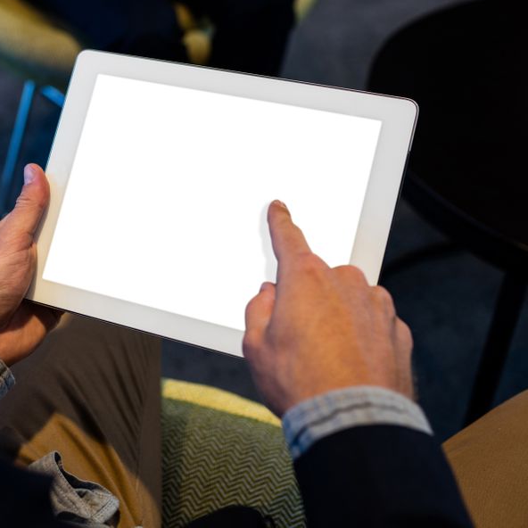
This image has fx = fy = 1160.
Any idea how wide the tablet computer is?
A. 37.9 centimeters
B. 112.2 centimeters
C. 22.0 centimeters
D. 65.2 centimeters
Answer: C
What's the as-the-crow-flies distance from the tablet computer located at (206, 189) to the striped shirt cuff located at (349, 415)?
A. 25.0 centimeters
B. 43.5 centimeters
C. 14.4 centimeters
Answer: A
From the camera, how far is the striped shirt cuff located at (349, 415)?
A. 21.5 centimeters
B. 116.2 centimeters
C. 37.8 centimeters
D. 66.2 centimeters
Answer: D
